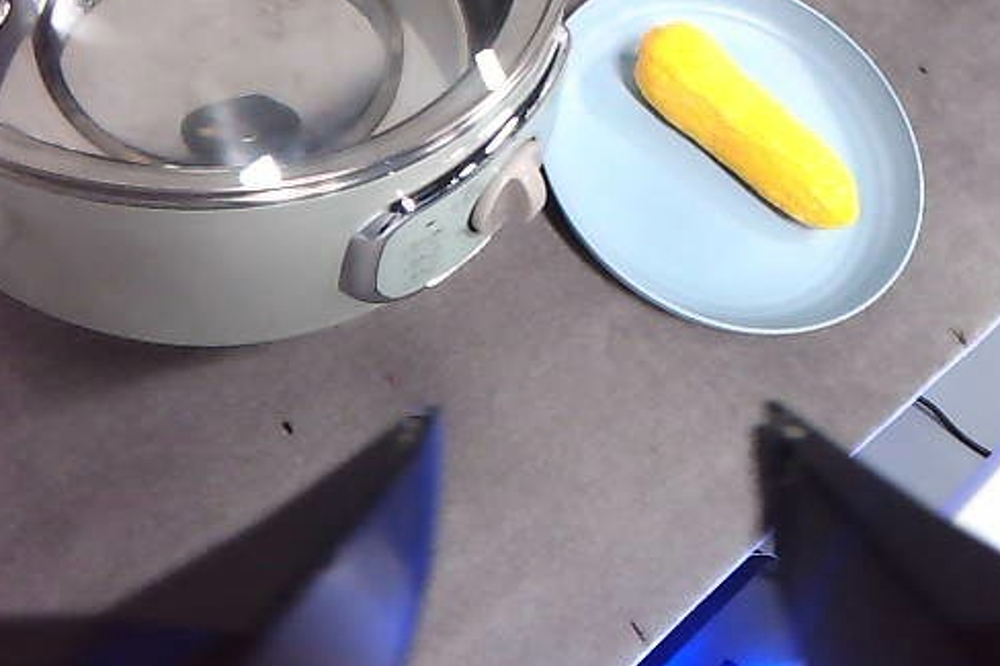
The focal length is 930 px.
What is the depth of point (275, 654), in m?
0.08
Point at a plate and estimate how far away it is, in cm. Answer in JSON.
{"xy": [662, 216], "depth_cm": 44.0}
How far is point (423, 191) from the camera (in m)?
0.29
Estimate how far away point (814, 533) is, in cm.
10.4
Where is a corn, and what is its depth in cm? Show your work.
Position in the image: (691, 80)
Opposite edges: (645, 38), (847, 224)
Size in pixels = sqrt((847 - 645)^2 + (224 - 38)^2) = 275 px
Actual size ≈ 13.3 cm
Distance = focal length * actual size / size in pixels = 930 * 13.3 / 275 = 45.0 cm
